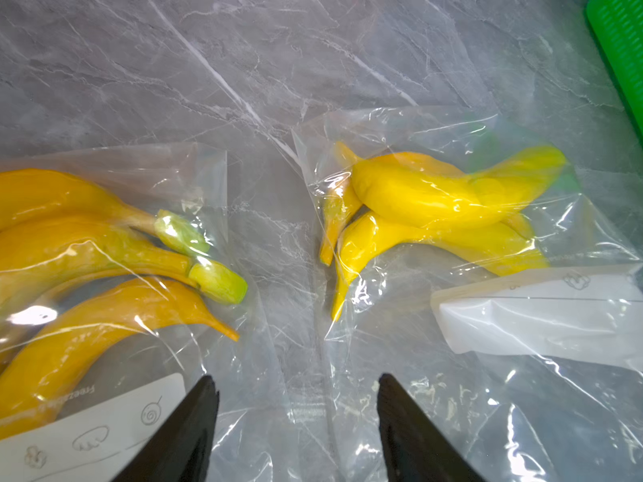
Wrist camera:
Q1. If you ran np.flipud on the photo, which side would the white label located at (86, 446) appear on, left or right?
A1. left

Q2. On which side of the white label located at (86, 446), right or left as the camera sees it, should a brace go so it doesn't tip when the gripper pushes it sideways?
A2. left

Q3. If this image were split down the middle into two tiles, which tile would hold the part of the bag located at (480, 293), right or left?
A3. right

